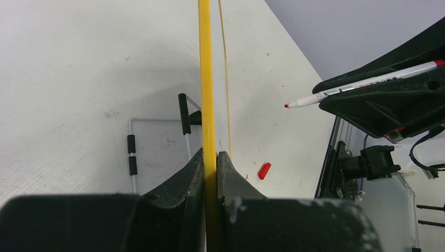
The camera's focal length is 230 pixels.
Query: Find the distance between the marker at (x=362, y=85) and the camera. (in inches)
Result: 7.6 inches.
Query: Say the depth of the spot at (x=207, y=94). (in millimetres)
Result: 116 millimetres.
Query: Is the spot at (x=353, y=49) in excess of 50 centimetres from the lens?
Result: Yes.
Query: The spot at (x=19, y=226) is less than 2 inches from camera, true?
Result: Yes.
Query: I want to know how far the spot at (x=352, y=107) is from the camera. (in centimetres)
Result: 20.0 centimetres.
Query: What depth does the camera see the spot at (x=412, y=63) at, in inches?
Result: 7.5 inches.
